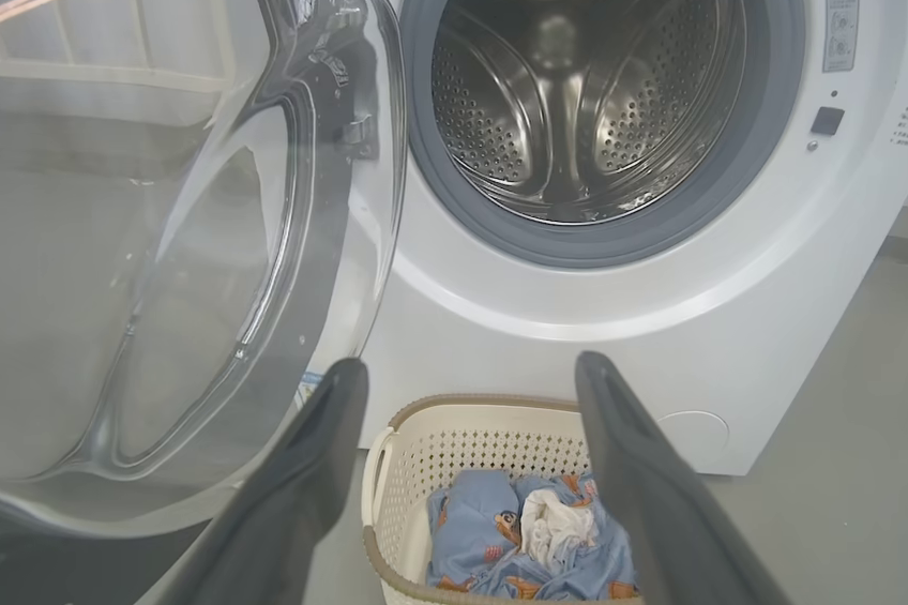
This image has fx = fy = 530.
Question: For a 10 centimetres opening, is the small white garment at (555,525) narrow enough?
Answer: Yes

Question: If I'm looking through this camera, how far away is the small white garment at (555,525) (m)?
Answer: 0.494 metres

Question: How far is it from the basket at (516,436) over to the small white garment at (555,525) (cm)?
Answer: 11.3 centimetres

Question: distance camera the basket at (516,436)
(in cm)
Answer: 58.8 centimetres

